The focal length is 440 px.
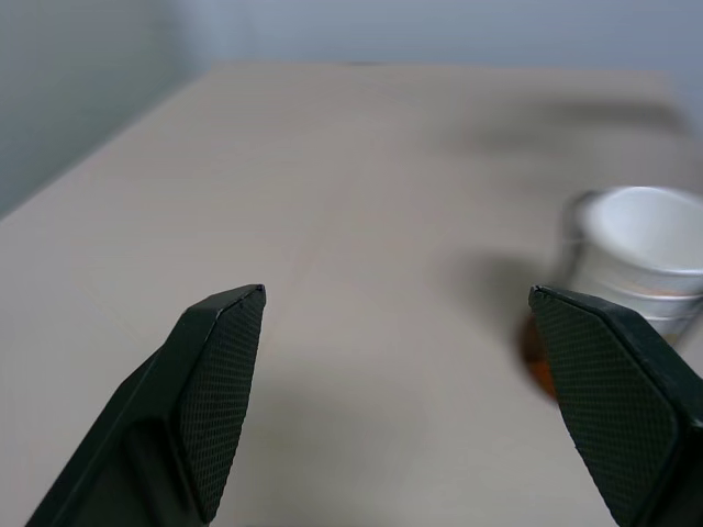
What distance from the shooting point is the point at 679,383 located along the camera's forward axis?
0.061 metres

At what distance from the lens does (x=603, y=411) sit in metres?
0.073

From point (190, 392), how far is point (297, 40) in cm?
96.0

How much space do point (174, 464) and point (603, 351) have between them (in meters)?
0.071

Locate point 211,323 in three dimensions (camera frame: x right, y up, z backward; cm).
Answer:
(-2.4, -1.0, -7.2)

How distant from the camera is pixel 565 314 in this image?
8.7 cm

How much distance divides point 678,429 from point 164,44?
3.486 ft

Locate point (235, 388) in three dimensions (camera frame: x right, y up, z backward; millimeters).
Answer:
(-22, -23, -80)

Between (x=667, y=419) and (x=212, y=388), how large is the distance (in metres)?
0.067

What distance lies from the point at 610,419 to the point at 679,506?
1.4cm

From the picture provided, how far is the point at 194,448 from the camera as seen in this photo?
0.063 m

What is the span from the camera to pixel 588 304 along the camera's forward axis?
80mm

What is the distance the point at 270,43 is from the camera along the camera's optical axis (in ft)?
2.926

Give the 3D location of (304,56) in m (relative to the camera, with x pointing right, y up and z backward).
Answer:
(-0.102, 0.442, -0.896)

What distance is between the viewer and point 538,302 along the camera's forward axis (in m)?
0.101

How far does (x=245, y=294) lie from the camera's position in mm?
91

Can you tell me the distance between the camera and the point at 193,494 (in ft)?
0.210
